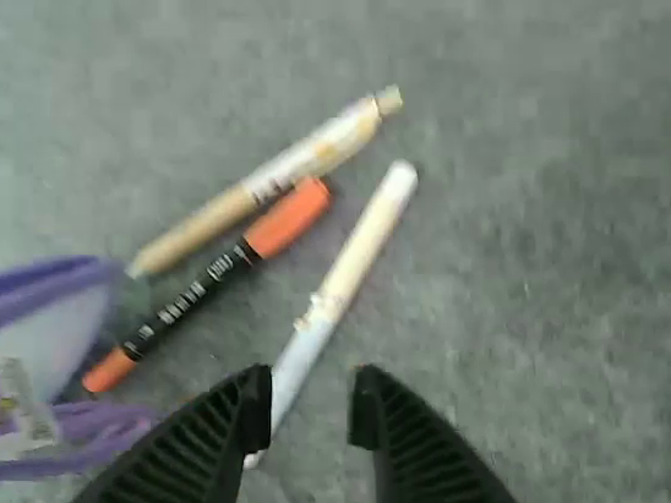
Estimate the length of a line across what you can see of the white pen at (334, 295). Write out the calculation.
Real size ≈ 1.6 cm
Endpoints: (318, 286), (351, 305)
Size in pixels = sqrt((351 - 318)^2 + (305 - 286)^2) = 38 px
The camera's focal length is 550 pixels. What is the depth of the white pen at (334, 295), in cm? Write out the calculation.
Depth = focal length * real size / size in pixels = 550 * 1.6 / 38 = 23.2 cm
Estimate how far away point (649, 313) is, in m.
0.199
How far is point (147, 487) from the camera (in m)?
0.091
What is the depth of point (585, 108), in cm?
21.4
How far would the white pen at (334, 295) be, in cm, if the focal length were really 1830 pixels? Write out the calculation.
Depth = focal length * real size / size in pixels = 1830 * 1.6 / 38 = 77.1 cm
